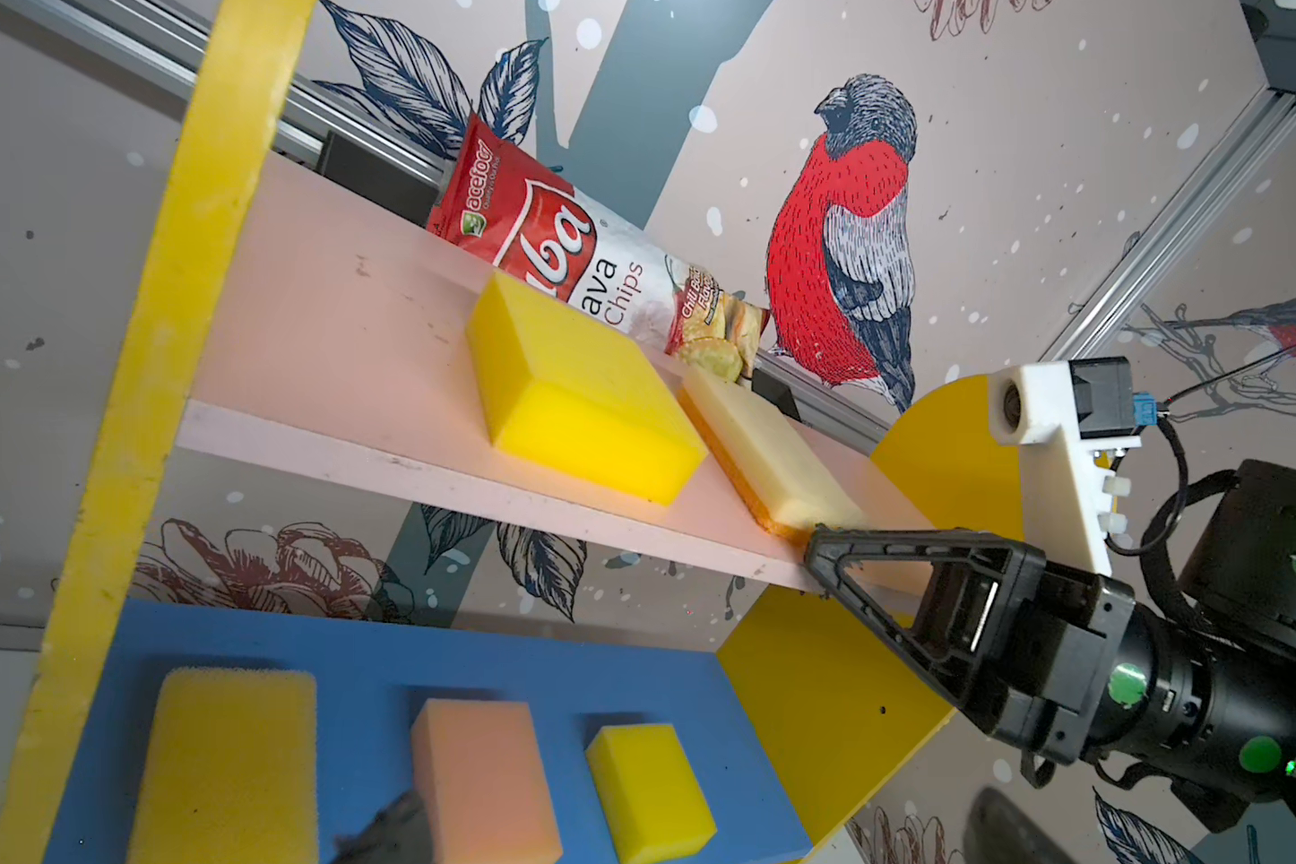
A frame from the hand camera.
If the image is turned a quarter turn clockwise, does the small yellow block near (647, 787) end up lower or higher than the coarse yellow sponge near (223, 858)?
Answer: lower
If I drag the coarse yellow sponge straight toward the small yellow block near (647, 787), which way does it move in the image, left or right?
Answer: right
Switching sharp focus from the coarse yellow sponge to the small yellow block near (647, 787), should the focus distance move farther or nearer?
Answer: farther
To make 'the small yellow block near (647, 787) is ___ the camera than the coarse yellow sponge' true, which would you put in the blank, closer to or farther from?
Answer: farther from
